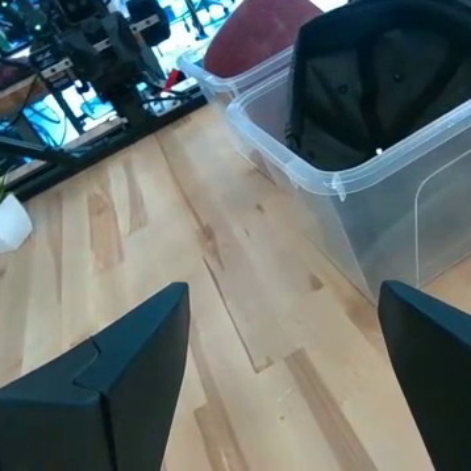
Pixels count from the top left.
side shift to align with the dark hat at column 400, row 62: Right 120 mm.
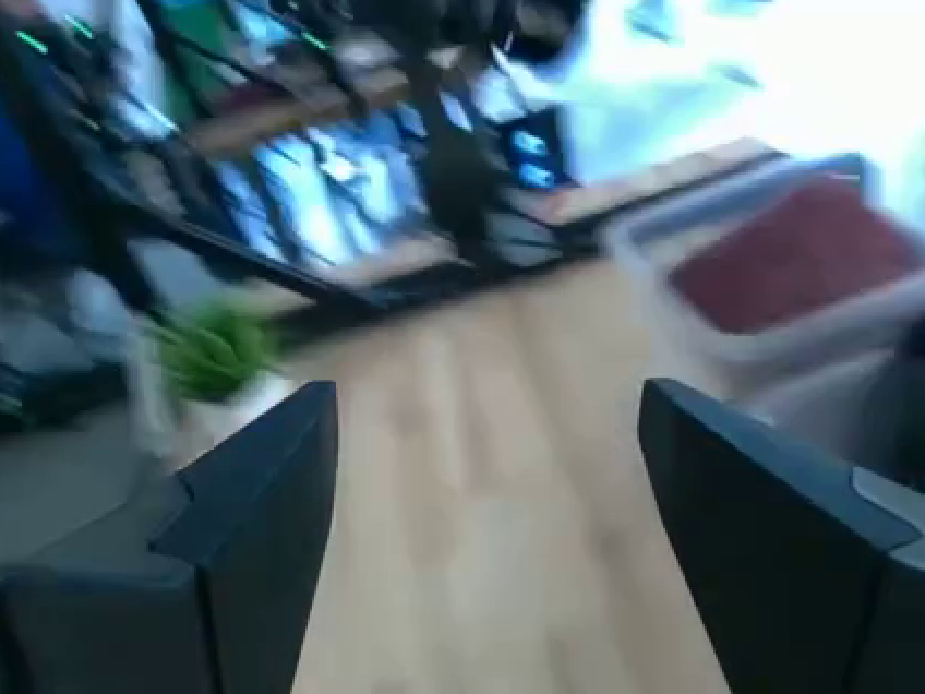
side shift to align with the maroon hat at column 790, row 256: Right 201 mm.
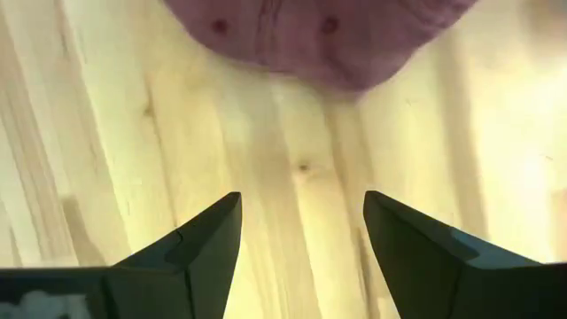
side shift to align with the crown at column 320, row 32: Right 15 mm.
